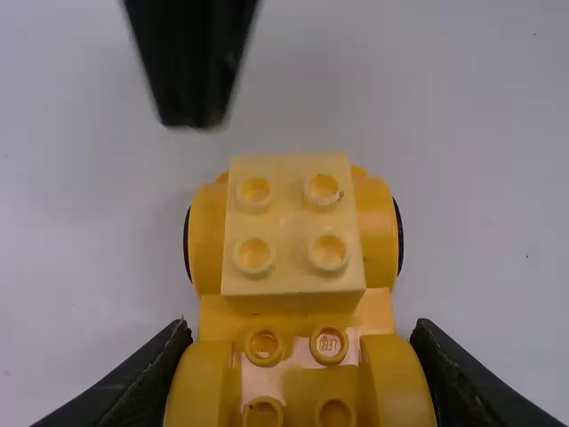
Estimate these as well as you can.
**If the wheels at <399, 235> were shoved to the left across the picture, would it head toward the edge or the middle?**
The middle.

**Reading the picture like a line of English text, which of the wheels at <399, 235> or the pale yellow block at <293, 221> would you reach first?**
The pale yellow block.

